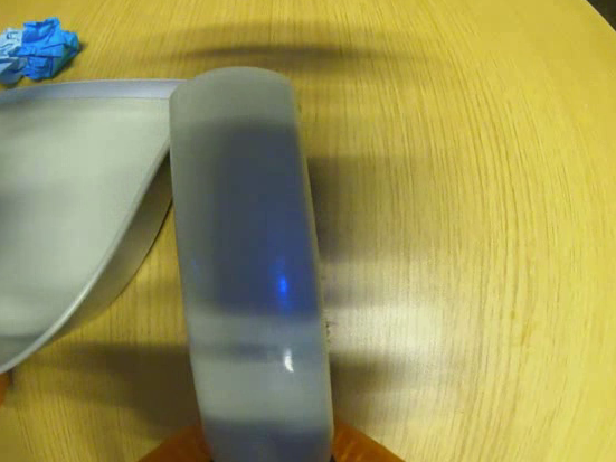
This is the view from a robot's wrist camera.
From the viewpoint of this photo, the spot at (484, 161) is 150mm away.
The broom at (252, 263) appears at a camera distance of 81mm.
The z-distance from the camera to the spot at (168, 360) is 139mm.
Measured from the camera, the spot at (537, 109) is 155mm away.
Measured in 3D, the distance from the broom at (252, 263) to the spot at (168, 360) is 93mm.
